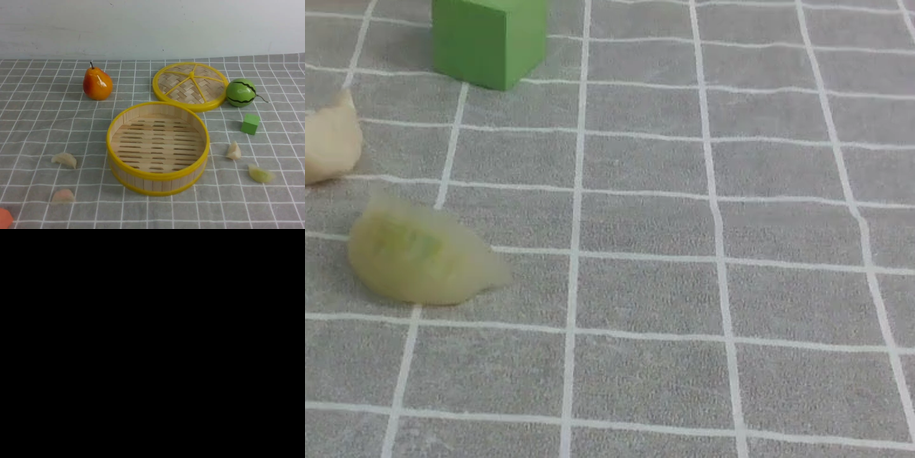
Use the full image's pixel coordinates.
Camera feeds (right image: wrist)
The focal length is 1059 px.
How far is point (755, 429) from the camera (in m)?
0.303
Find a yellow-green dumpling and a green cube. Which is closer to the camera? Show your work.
Yellow-green dumpling: pixel (420, 256), depth ≈ 33.2 cm
Green cube: pixel (489, 24), depth ≈ 42.9 cm
Comparison: 33.2 < 42.9
Answer: yellow-green dumpling
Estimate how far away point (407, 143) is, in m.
0.415
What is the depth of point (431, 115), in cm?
43.1
